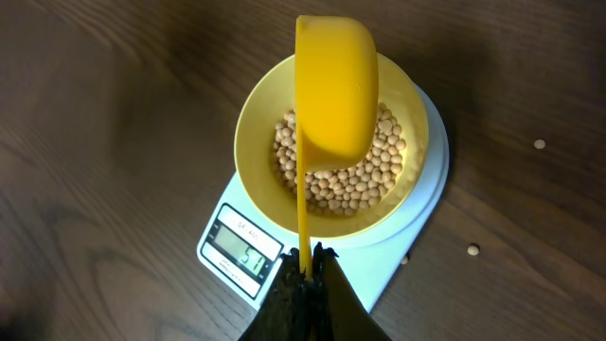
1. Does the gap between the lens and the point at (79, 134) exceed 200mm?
Yes.
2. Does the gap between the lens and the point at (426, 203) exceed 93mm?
Yes.
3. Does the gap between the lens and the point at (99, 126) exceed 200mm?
Yes.
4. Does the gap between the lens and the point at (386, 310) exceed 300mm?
No.
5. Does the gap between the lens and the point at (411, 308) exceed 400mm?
No.
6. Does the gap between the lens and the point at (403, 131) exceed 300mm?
No.
